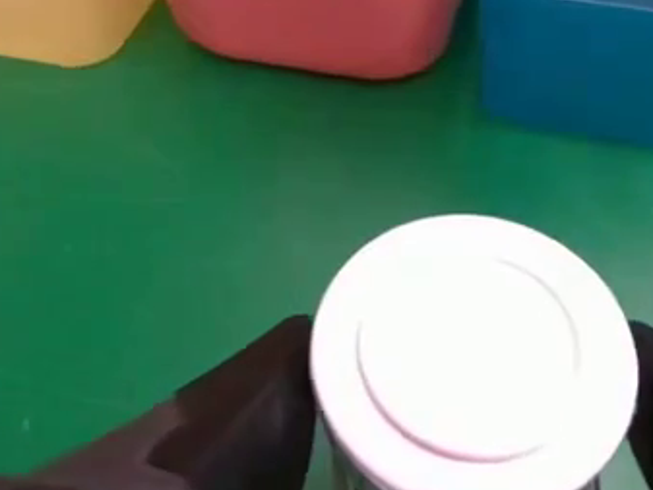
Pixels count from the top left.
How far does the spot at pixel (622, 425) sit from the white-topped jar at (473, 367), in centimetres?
2.0 centimetres
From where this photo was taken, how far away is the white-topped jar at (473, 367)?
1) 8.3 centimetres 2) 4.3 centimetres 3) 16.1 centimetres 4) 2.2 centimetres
1
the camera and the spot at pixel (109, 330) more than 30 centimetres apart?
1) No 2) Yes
1
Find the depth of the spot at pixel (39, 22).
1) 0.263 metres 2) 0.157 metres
1
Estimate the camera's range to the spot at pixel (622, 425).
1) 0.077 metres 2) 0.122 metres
1
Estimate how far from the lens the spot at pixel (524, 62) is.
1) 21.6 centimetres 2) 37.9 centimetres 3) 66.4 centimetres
1
